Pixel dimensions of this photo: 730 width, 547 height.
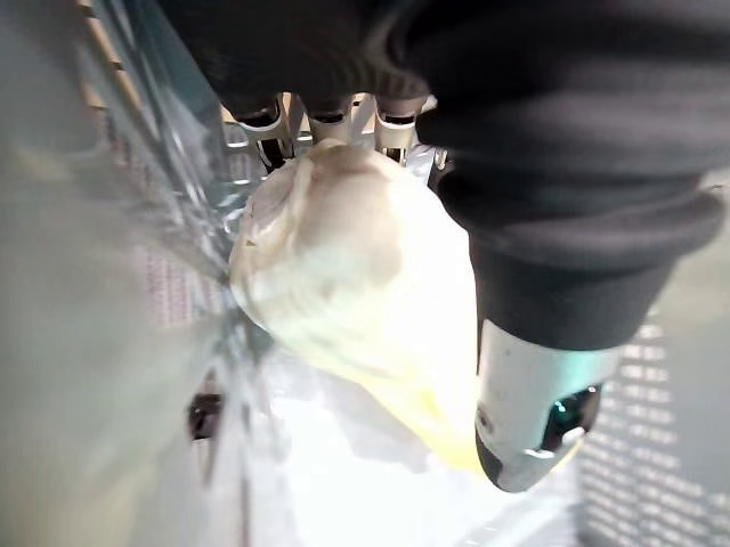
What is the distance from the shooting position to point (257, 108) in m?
0.12

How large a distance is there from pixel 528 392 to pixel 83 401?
100 mm

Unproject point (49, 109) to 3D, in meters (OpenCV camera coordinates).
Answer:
(-0.070, -0.037, 0.074)

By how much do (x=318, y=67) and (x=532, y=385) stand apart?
0.08 metres

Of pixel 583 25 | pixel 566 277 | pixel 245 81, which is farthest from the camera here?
pixel 245 81

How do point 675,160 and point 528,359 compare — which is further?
point 528,359

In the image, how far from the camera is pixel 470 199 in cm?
6.1

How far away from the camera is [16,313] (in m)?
0.06

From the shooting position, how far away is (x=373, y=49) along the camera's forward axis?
0.06 m

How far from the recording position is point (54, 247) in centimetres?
7.1

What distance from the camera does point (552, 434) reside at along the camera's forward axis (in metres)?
0.08

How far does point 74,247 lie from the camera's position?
0.255 ft

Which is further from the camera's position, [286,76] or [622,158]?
[286,76]

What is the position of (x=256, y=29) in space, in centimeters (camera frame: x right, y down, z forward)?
(-2.2, -4.7, 6.4)

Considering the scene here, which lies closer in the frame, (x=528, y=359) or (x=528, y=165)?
(x=528, y=165)

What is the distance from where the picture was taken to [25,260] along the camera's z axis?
0.06m

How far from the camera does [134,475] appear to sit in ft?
0.30

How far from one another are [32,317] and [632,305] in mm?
111

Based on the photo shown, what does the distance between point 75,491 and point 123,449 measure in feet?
0.06

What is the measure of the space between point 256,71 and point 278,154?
6.4 cm

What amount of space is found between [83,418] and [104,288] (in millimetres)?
31

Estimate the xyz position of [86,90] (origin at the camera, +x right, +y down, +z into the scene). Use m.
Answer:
(-0.074, -0.049, 0.088)

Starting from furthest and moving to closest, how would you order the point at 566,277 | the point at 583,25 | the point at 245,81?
the point at 245,81 > the point at 566,277 > the point at 583,25
